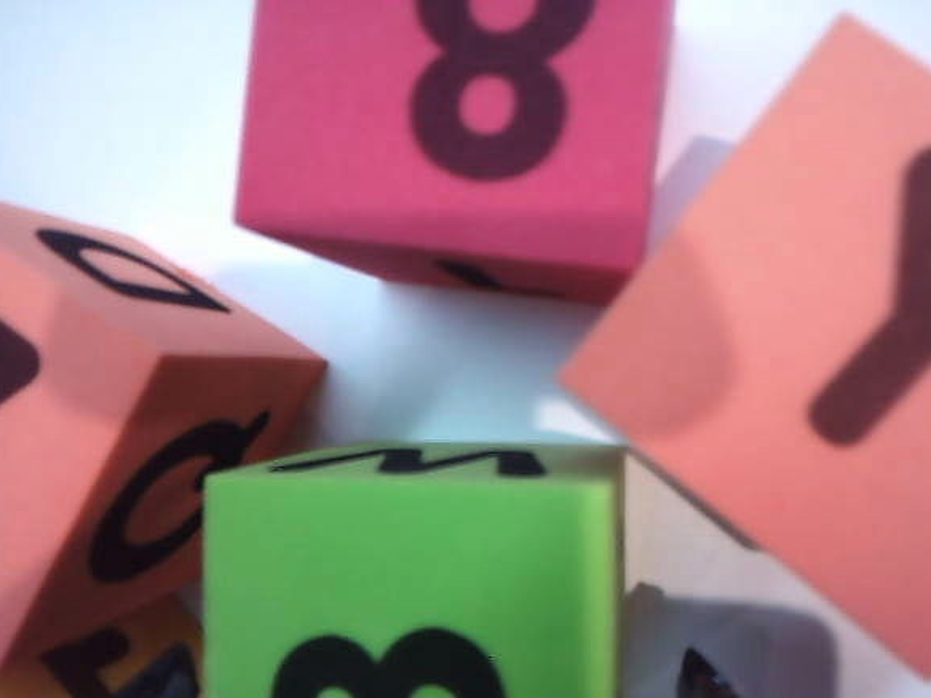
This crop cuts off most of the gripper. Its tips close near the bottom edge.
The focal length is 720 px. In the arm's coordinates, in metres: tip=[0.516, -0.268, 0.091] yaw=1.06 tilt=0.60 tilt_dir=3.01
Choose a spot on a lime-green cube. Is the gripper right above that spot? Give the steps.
Lime-green cube: at (412, 614)
Spot straight below the gripper: (431, 675)
Offset right in the picture ~ 0.001 m
Offset up in the picture ~ 0.011 m
Picture right, in the arm's axes = (cos(yaw), sin(yaw)) = (cos(1.06), sin(1.06)) = (0.489, 0.872)
Picture up, in the arm's axes = (-sin(yaw), cos(yaw)) = (-0.872, 0.489)
Move = offset right * picture right + offset up * picture up = 0.001 * (0.489, 0.872) + 0.011 * (-0.872, 0.489) = (-0.009, 0.006) m
Target = tip + move = (0.516, -0.268) + (-0.009, 0.006) = (0.507, -0.262) m
Distance to move = sqrt((-0.009)**2 + 0.006**2) = 0.011 m
Lined up (within 0.02 m)? 0.011 < 0.02, so yes
